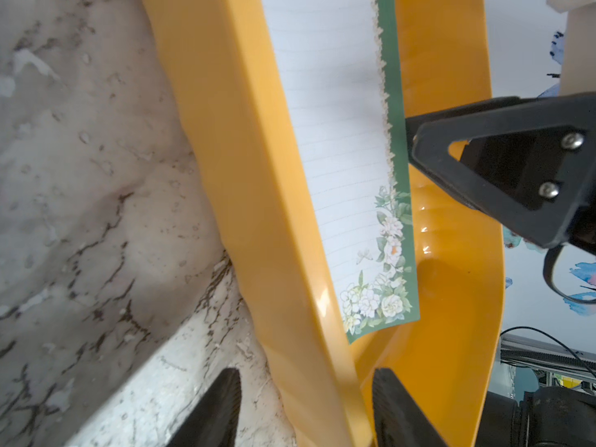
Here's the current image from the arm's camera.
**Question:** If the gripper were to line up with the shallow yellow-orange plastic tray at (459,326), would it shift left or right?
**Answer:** right

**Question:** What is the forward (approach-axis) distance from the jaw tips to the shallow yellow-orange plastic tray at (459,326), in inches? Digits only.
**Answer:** 4.4

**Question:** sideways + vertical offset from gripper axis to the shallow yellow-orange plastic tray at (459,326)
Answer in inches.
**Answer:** right 5.3, then down 3.7

